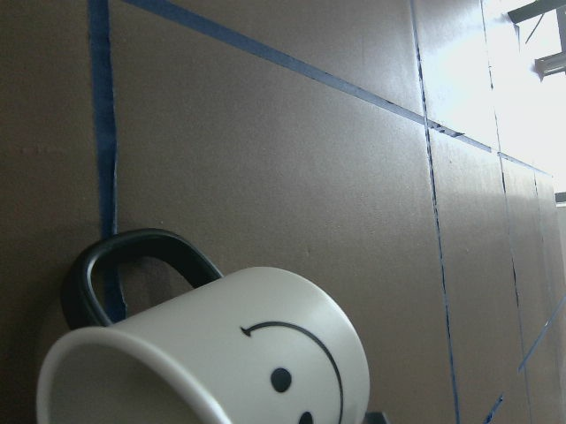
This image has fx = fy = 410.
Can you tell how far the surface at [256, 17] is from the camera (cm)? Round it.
The surface at [256, 17] has a depth from the camera of 27 cm.

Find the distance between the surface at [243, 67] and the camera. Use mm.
The distance from the camera to the surface at [243, 67] is 251 mm.

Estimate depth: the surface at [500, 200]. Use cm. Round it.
The surface at [500, 200] sits 74 cm from the camera.

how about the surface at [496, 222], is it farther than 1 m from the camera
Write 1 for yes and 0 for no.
0

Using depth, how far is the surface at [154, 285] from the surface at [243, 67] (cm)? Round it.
The Euclidean distance from the surface at [154, 285] to the surface at [243, 67] measures 14 cm.

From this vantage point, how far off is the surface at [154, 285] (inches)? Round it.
In camera coordinates, the surface at [154, 285] has a depth of 7 in.

